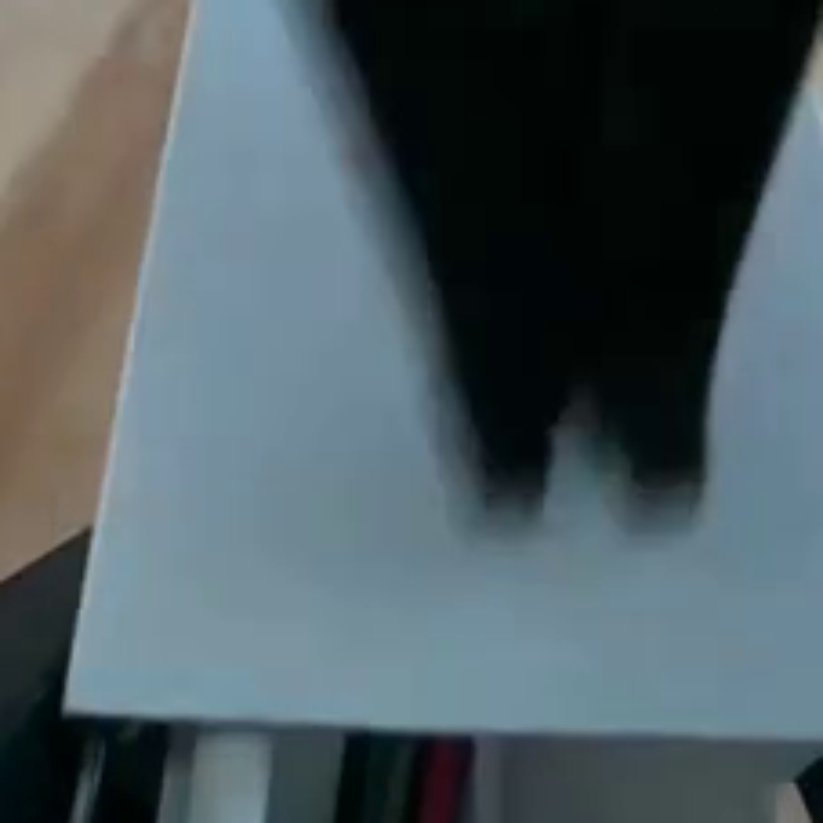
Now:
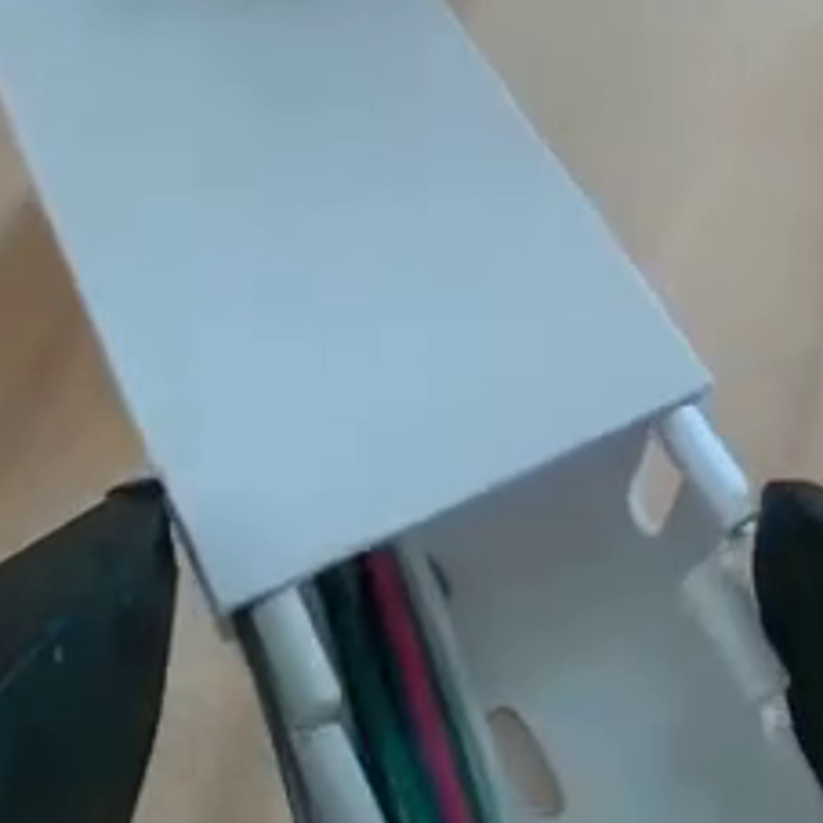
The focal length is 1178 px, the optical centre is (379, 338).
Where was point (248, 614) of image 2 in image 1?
moved
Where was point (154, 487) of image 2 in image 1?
on the gripper
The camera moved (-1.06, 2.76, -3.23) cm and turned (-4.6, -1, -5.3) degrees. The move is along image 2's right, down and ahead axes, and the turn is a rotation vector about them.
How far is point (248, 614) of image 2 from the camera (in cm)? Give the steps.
Same point in image 1: it moved, so can't triangulate
Depth ≈ 9.9 cm
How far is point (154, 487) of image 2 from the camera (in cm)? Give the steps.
Same point in image 1: it moves with the camera, so can't triangulate
Depth ≈ 10.5 cm
